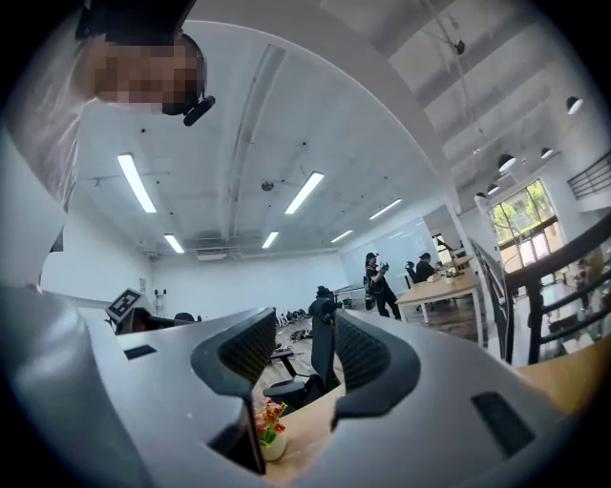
I want to know how far pixel (252, 199) is from the camera.

approximately 3.56 m

Estimate how far pixel (408, 142) lies from pixel (252, 199) in the physical scene.

approximately 4.17 m

Say the depth of pixel (398, 316).

approximately 2.59 m

Which sits further from the lens, pixel (220, 279) or pixel (274, 160)?

pixel (220, 279)

